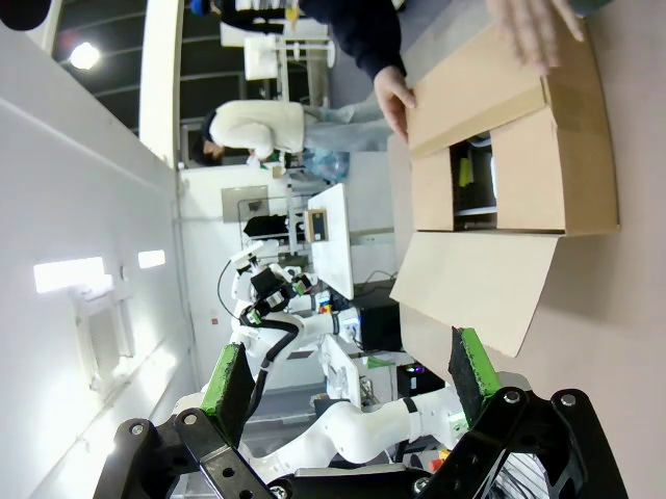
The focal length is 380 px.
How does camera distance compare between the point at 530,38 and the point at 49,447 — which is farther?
the point at 49,447

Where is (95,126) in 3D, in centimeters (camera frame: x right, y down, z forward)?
(-198.3, -108.4, 261.0)

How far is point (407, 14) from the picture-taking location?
2.350m

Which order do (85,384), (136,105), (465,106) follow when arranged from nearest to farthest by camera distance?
(465,106)
(85,384)
(136,105)

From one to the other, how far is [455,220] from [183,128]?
5.413 metres

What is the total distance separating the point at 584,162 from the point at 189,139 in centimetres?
552.6

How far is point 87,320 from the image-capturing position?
2.345 metres

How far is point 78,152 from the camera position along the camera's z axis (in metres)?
2.350

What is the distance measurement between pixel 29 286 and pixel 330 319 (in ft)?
5.747

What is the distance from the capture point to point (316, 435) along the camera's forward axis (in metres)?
0.871

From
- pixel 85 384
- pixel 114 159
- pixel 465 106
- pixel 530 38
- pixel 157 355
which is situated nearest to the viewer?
pixel 530 38

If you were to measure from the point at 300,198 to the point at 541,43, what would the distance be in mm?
4900

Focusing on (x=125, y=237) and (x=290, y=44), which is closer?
(x=125, y=237)

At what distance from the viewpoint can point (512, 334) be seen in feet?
1.184

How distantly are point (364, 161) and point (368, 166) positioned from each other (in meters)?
0.147

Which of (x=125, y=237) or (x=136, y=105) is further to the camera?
(x=136, y=105)

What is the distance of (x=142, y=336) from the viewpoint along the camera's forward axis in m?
3.364

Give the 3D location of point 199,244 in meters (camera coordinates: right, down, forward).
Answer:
(-1.881, -0.165, 5.113)

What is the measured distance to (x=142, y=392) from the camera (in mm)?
3114

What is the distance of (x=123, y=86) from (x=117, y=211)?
8.204ft

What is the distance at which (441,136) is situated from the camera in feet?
1.732

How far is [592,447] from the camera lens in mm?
73

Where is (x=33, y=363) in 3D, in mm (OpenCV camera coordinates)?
(-1663, 592, 1588)
